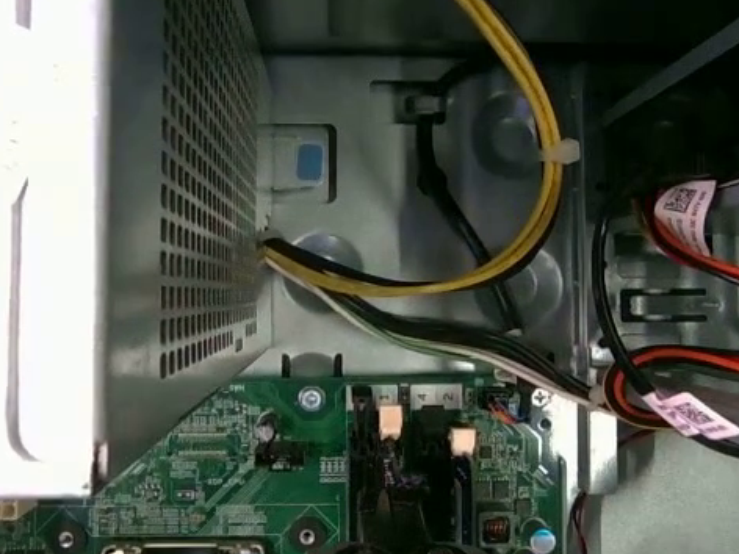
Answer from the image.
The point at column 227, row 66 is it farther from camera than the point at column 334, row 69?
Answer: No.
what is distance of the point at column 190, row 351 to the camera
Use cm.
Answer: Around 9.0 cm.
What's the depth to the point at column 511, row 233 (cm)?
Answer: Around 21.3 cm.
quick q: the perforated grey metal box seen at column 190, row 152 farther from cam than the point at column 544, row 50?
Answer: No.
